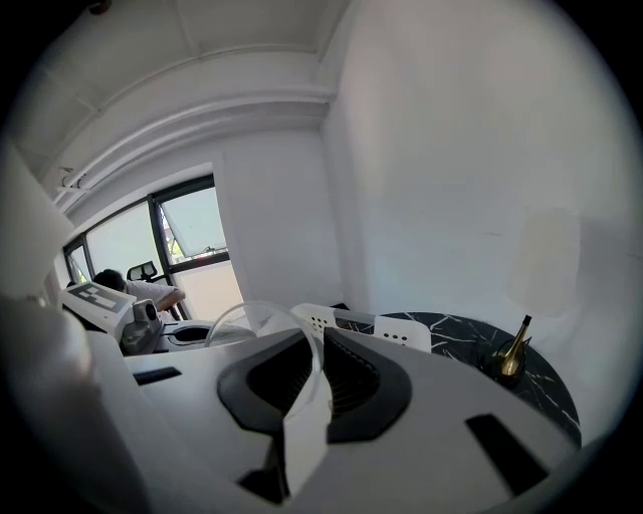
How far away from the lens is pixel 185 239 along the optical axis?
1.442 metres

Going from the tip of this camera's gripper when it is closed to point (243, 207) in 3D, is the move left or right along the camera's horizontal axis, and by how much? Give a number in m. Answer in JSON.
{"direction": "left", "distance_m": 0.673}

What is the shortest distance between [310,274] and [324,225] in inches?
20.38

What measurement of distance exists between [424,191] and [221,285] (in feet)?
6.560

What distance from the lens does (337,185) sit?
47.67 inches

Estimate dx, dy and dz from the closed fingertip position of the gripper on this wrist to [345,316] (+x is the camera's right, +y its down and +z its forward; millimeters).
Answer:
(51, 59, 158)

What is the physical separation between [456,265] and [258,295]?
5.063 ft

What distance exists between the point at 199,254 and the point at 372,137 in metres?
2.035

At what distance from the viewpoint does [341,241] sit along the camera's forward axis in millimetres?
1427

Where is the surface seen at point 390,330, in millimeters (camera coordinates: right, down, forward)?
(113, 123, 221)

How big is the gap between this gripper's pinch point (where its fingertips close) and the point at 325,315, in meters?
0.195

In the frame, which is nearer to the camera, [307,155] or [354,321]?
[354,321]

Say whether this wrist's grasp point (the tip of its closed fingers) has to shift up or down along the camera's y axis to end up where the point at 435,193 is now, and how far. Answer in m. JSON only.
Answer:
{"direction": "up", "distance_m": 0.281}

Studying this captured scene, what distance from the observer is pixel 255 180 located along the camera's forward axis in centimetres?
119.6

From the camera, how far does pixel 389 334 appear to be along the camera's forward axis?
22.2cm

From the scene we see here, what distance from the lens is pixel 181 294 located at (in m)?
0.893

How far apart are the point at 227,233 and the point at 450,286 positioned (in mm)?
1559

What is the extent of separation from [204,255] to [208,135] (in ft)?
4.030

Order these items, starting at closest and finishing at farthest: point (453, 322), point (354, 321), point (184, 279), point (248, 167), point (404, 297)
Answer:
point (354, 321) < point (453, 322) < point (404, 297) < point (248, 167) < point (184, 279)

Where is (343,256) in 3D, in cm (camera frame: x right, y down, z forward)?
(21.5, 0.6, 146.4)

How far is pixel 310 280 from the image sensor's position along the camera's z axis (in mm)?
1567

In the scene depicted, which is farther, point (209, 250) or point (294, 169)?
point (209, 250)

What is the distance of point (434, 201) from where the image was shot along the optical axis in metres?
0.464

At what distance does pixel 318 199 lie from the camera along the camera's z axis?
1.400m

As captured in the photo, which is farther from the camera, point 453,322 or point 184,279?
point 184,279

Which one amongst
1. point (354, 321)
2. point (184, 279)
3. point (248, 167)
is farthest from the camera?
point (184, 279)

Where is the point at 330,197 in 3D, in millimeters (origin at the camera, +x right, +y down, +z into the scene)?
(89, -575, 1426)
